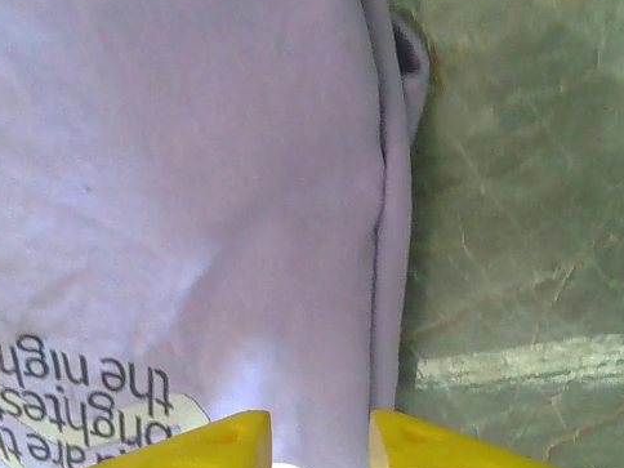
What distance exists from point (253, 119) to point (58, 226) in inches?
3.45

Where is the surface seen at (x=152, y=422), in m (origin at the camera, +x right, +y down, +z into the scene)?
(-0.060, 0.071, 0.189)

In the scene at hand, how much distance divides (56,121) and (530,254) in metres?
0.15

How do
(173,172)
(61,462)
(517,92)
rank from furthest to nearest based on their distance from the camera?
(61,462) > (173,172) > (517,92)

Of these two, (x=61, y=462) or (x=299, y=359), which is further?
(x=61, y=462)

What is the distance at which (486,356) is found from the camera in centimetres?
16.1

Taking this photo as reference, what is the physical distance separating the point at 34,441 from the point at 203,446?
18.5 centimetres

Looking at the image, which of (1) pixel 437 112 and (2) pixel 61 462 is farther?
(2) pixel 61 462

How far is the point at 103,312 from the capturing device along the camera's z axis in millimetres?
187

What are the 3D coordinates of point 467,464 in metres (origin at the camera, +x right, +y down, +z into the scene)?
(0.022, 0.032, 0.069)

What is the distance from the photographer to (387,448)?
2.92 inches

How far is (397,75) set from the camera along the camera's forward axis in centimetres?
13.9

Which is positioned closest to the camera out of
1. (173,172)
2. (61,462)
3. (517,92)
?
(517,92)

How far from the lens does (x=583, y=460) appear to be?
0.16 m

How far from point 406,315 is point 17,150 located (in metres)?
0.14

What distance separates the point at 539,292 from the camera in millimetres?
148

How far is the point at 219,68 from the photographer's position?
145 mm

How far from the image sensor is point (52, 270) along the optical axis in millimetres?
189

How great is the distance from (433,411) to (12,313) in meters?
0.17

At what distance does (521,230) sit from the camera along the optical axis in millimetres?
145

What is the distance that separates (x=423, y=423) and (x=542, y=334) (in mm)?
87

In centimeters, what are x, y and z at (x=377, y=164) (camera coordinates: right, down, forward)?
(1.8, -1.9, 14.1)

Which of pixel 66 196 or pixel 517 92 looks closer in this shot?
pixel 517 92
